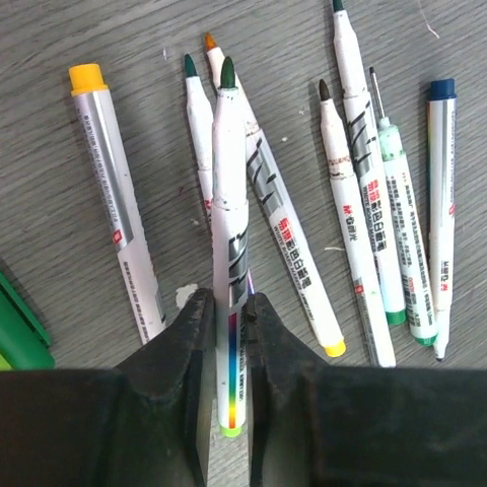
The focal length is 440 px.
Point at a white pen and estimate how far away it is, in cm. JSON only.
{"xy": [441, 93], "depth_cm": 17.3}
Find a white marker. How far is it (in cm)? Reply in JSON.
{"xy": [92, 96], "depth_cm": 12.4}
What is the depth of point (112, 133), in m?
0.129
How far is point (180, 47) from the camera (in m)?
0.139
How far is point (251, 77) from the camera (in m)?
0.150
